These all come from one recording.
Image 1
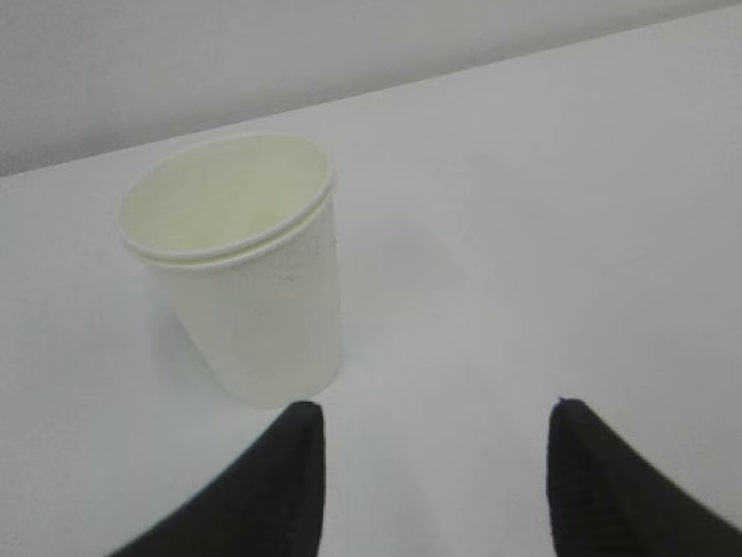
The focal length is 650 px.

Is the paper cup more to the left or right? Left.
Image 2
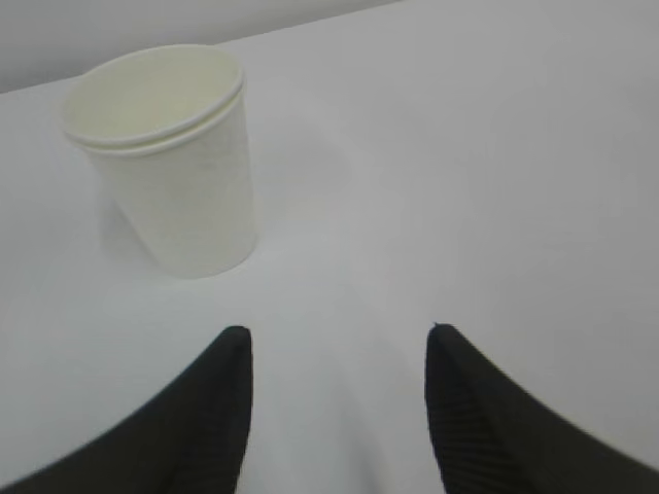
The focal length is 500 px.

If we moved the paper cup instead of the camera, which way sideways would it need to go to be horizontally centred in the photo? Right.
